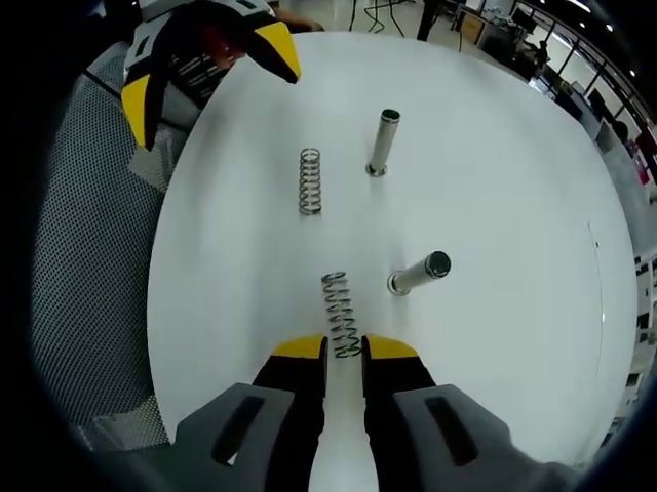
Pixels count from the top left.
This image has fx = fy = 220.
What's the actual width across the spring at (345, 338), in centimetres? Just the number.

1.5

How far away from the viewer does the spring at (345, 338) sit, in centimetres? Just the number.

12.5

